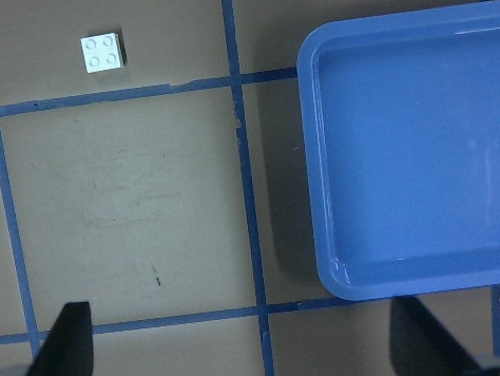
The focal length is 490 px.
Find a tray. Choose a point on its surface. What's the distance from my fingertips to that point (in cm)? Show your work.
Where the fingertips would meet: at (236, 309), depth ≈ 16.0 cm
Tray: at (418, 99), depth ≈ 47.0 cm
Ahead = object depth - fingertip depth = 47.0 - 16.0 = 31.0 cm
Right of the fingertips ≈ 19.8 cm
Down from the fingertips ≈ -9.0 cm
Total distance = sqrt(ahead^2 + right^2 + down^2) = sqrt(31.0^2 + 19.8^2 + (-9.0)^2) = 37.9 cm
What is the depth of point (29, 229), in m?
0.496
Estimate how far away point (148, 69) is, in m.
0.470
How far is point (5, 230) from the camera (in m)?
0.496
